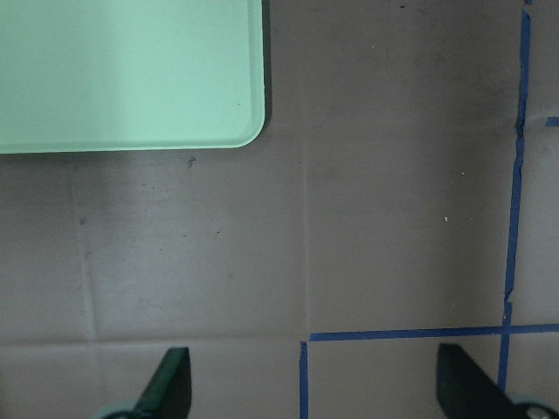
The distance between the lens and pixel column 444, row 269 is 0.463 metres.
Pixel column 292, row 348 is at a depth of 0.479 metres.
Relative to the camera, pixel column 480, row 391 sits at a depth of 0.114 metres.
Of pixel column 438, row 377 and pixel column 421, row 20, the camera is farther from pixel column 421, row 20.
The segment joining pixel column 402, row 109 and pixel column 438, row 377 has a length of 0.338 metres.
